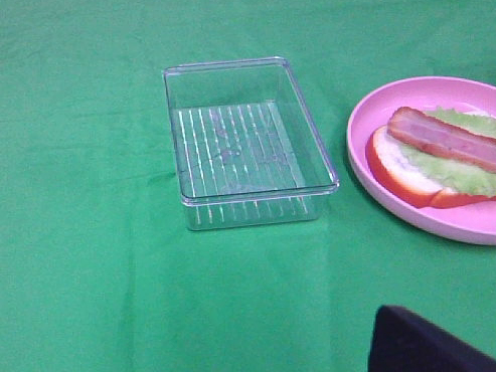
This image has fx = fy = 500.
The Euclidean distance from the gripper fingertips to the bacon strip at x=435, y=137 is 0.437 m.
